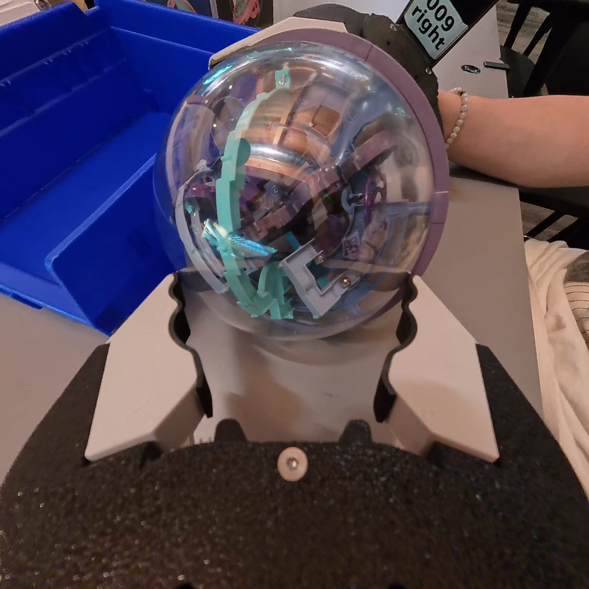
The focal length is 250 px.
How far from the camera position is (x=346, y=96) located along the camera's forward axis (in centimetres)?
10.5

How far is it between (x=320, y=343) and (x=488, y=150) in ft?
0.954

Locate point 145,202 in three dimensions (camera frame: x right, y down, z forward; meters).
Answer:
(-0.090, -0.056, 0.150)

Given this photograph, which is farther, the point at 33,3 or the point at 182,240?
the point at 33,3

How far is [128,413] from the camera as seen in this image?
0.063 metres

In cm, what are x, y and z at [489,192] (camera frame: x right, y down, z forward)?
(23.8, -12.5, 30.2)

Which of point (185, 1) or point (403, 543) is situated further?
point (185, 1)

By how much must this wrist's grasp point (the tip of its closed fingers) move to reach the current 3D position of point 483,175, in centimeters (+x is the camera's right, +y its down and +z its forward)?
(24.1, -13.7, 16.3)

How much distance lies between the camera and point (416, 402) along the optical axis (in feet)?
0.216

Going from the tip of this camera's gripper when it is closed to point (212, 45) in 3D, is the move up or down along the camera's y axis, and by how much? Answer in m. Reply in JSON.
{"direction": "up", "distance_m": 0.243}

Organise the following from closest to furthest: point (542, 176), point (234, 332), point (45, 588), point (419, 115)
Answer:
1. point (45, 588)
2. point (419, 115)
3. point (234, 332)
4. point (542, 176)

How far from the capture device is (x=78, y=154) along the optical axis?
0.924ft

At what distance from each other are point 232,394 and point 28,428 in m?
0.135

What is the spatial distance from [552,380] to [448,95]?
0.980 ft

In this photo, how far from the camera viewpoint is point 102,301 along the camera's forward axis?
0.150m

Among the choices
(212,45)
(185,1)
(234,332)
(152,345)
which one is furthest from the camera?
(185,1)

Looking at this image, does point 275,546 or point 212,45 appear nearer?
point 275,546

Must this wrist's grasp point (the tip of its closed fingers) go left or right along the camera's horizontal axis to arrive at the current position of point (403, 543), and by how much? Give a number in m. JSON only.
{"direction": "right", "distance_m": 0.018}

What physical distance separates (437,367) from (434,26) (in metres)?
0.244

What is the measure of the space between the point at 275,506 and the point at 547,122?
40.6cm

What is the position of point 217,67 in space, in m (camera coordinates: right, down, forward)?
(-0.034, -0.101, 0.110)

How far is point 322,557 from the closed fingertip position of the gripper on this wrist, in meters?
0.127

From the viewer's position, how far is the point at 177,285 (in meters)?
0.119

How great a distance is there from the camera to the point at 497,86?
42.9cm

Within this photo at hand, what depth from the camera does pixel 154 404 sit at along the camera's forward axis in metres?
0.065

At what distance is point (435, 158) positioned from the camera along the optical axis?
11.6 cm

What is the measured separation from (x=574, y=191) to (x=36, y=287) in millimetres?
617
